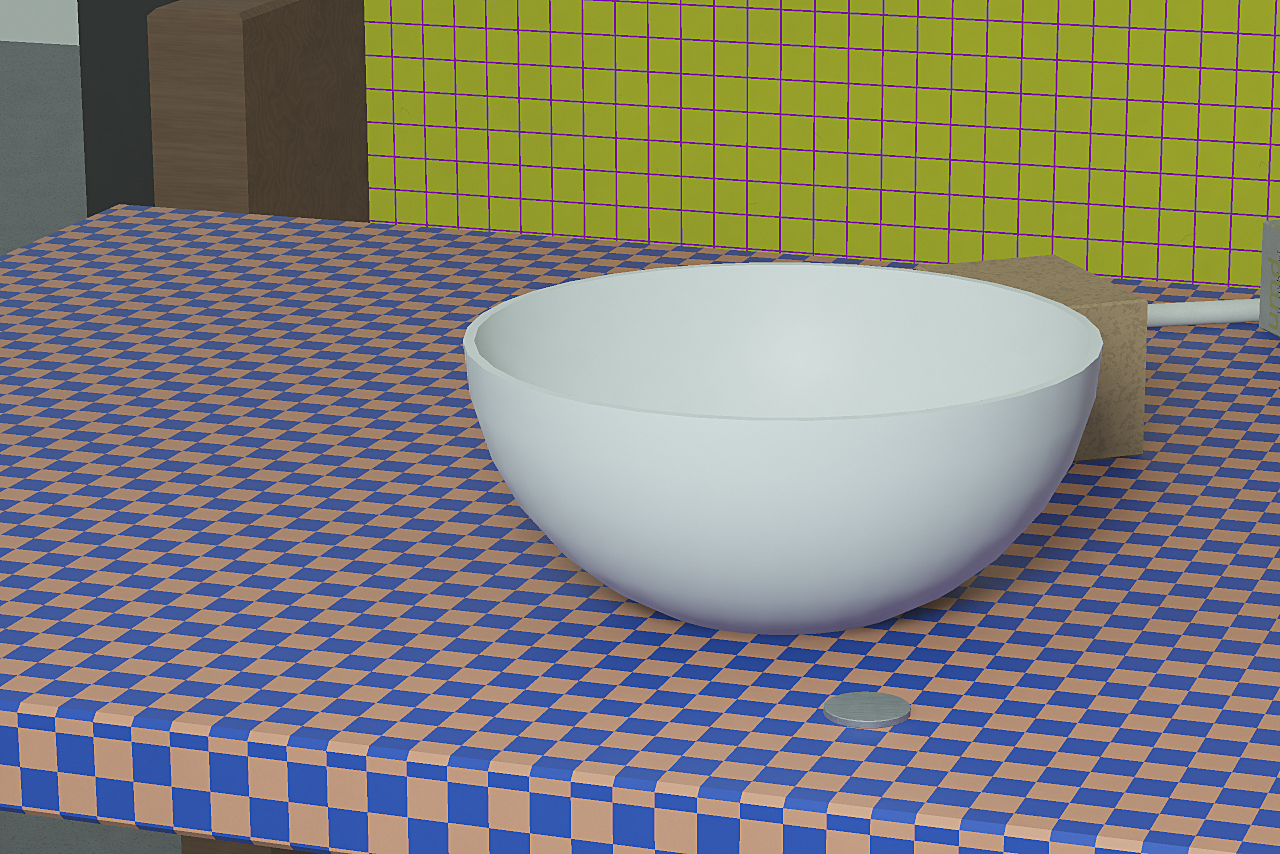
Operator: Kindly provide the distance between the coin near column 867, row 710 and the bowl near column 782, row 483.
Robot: Best guess: 6.0 centimetres.
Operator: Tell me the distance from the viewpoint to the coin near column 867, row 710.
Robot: Around 92.6 centimetres.
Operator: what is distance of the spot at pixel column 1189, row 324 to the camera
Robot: It's about 130.4 centimetres away.
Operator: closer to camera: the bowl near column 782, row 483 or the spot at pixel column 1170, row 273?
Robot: The bowl near column 782, row 483, I think.
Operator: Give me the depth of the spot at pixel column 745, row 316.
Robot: Approximately 108.6 centimetres.
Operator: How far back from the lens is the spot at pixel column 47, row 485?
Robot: The spot at pixel column 47, row 485 sits about 112.5 centimetres away.
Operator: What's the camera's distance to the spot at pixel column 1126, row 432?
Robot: The camera is 114.5 centimetres from the spot at pixel column 1126, row 432.
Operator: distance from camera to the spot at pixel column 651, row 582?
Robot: 96.7 centimetres, roughly.
